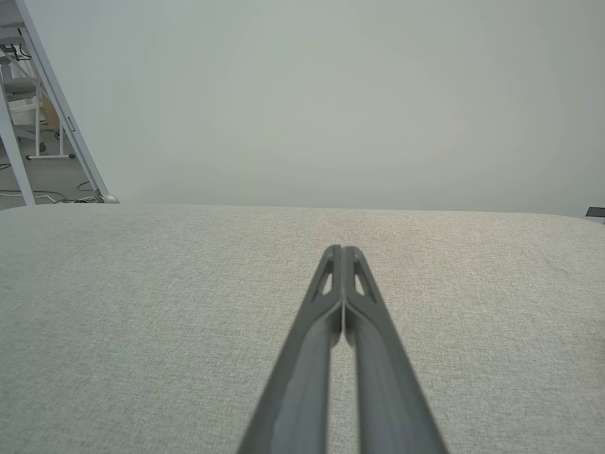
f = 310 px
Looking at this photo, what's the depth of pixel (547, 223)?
Pixel (547, 223) sits about 389 mm away.
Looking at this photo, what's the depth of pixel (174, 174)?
Pixel (174, 174) sits about 790 mm away.
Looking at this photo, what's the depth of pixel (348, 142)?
Pixel (348, 142) sits about 611 mm away.
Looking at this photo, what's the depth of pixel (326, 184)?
Pixel (326, 184) sits about 676 mm away.
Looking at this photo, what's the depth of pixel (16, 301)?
Pixel (16, 301) sits about 339 mm away.
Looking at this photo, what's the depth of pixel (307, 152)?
Pixel (307, 152) sits about 649 mm away.
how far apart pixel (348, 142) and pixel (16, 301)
Roughly 536 mm.
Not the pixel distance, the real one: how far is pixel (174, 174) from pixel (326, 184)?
Somewhere around 384 mm.
